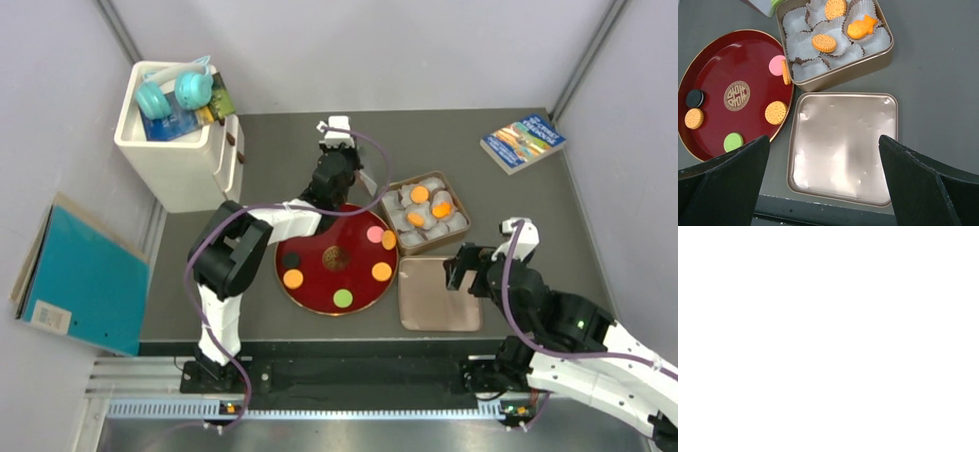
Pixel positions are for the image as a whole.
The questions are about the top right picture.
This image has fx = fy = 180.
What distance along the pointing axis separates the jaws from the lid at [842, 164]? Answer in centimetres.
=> 6.0 centimetres
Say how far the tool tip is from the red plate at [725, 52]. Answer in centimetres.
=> 42.8 centimetres
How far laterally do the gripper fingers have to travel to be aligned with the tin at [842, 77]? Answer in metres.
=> right by 0.030 metres
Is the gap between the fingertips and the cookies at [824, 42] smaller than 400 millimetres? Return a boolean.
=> true
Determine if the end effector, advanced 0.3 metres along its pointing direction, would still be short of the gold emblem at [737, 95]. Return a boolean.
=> false
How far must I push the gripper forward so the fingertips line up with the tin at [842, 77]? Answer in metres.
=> 0.185 metres
